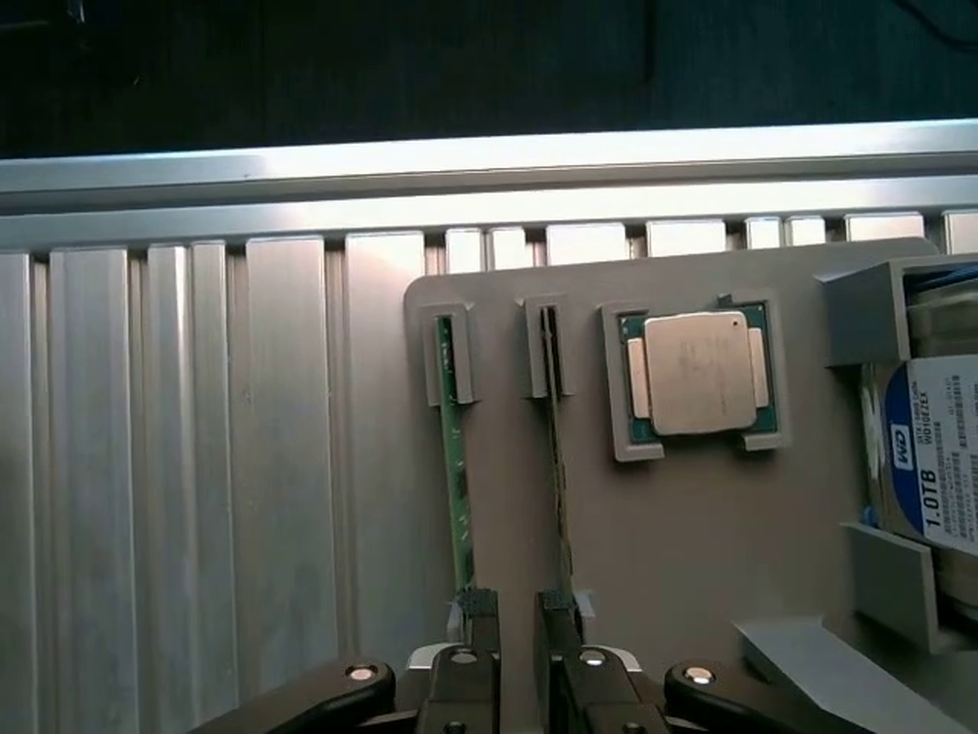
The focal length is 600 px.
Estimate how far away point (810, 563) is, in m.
0.227
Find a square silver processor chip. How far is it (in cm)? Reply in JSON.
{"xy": [697, 352], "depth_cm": 21.5}
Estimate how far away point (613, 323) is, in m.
0.220
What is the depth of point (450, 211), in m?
0.241
